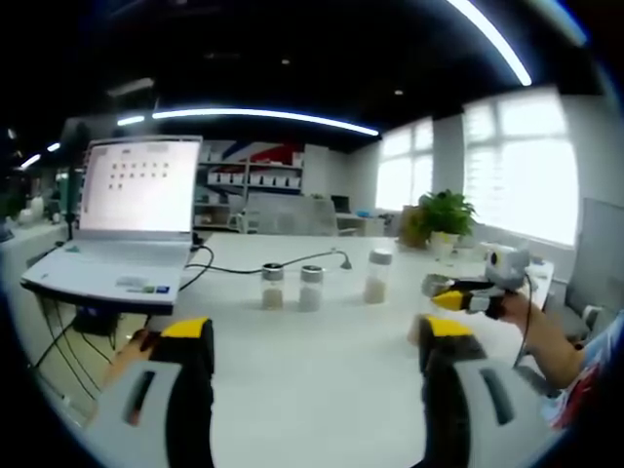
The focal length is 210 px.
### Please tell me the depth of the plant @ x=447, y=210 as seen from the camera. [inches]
36.6

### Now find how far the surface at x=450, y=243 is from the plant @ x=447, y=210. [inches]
7.0

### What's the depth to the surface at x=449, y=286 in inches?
10.9

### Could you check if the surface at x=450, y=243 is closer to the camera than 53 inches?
Yep.

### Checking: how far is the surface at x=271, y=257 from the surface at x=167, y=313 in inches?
23.4

